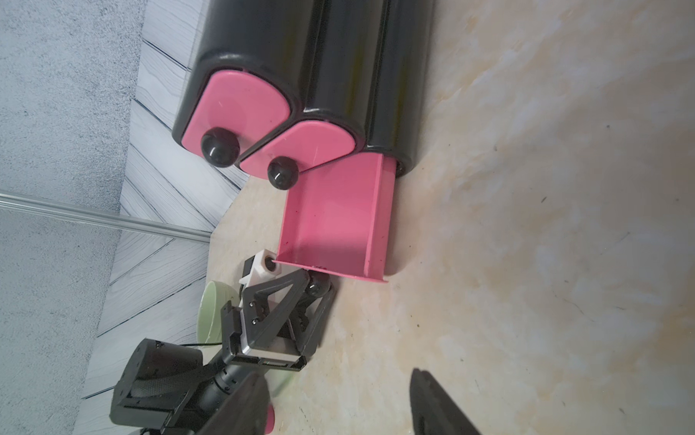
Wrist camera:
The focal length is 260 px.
Prompt: depth from camera for point column 253, row 76
Report lengths in centimeters. Leave out the unit.
Response: 15.9

Prompt: What's the distance from my viewpoint to point column 327, row 52 (centimeters)? Leave out the unit.
Response: 19.1

Prompt: Which is further off, point column 382, row 10 or point column 526, row 164?
Response: point column 382, row 10

Prompt: What distance separates point column 253, row 76 from point column 382, row 10 (centimeters)? Leave out the unit.
Response: 13.5

Prompt: I'd like the distance from the camera to point column 575, row 343. Report lengths in centimeters. Leave out the unit.
Response: 13.8

Prompt: How much more remote from the camera is point column 126, row 381 than point column 598, row 315 (centimeters)? Leave out the unit.
Response: 11.3

Prompt: How far is point column 126, row 381 to point column 598, row 315 (centimeters)? Leave out the unit.
Response: 38.4

